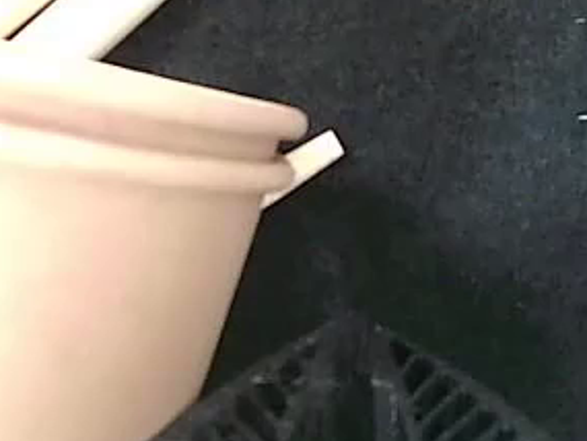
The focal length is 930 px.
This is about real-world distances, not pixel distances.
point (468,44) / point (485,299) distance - 40 mm
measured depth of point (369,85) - 146 mm
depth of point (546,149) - 140 mm
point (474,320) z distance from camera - 141 mm
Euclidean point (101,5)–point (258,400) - 71 mm
